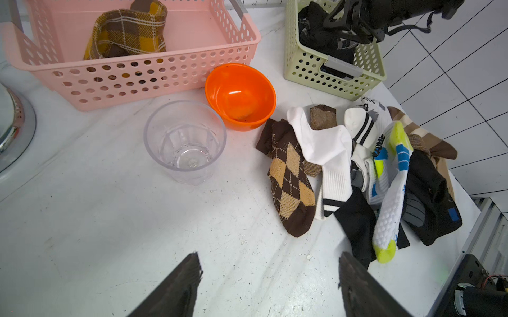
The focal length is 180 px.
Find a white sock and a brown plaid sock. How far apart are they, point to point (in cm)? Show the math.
White sock: at (327, 154), depth ≈ 29.3 cm
Brown plaid sock: at (127, 32), depth ≈ 25.1 cm
Offset across the image ≈ 33.8 cm
Depth offset = 29.3 − 25.1 = 4.2 cm
Total distance = √(offset across the image² + depth offset²) = √(33.8² + 4.2²) = 34.1 cm
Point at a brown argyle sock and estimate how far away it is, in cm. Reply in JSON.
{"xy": [291, 175], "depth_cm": 28.9}
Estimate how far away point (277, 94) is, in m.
0.37
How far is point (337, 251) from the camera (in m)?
0.29
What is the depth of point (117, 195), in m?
0.23
